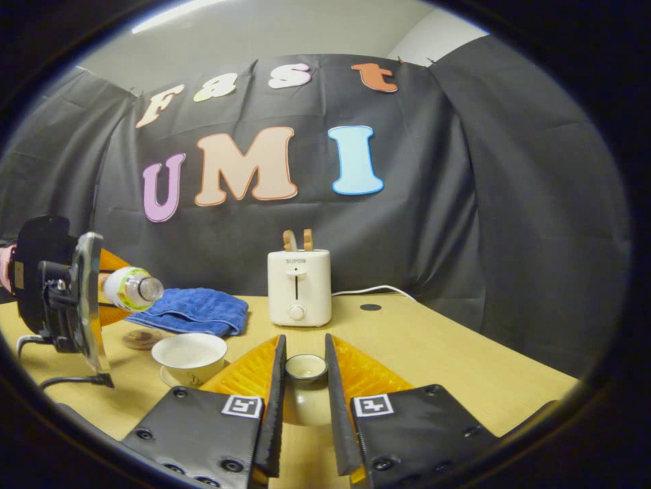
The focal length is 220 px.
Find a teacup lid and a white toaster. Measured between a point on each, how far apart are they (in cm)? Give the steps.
Teacup lid: at (306, 370), depth ≈ 11.5 cm
White toaster: at (299, 286), depth ≈ 45.0 cm
Offset across the image ≈ 1.7 cm
Depth offset = 45.0 - 11.5 = 33.5 cm
Total distance = √(offset across the image² + depth offset²) = √(1.7² + 33.5²) = 33.5 cm
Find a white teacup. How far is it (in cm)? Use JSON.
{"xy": [190, 353], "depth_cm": 19.6}
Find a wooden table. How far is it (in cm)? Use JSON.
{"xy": [449, 353], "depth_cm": 25.5}
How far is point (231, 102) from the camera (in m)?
0.760
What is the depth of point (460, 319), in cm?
73.1
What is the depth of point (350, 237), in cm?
75.9
